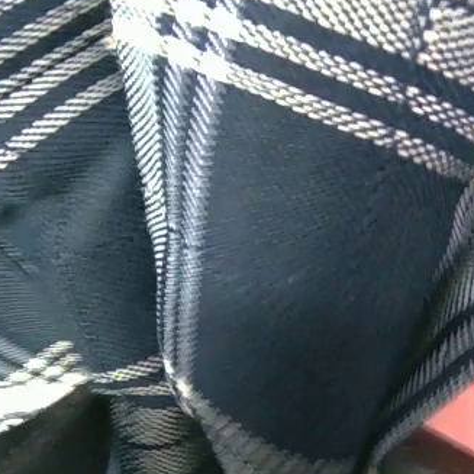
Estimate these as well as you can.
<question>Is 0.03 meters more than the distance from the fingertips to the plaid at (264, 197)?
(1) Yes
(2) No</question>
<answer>2</answer>
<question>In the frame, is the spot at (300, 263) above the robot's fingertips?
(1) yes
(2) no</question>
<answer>1</answer>
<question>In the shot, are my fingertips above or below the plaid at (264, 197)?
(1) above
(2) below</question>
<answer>2</answer>
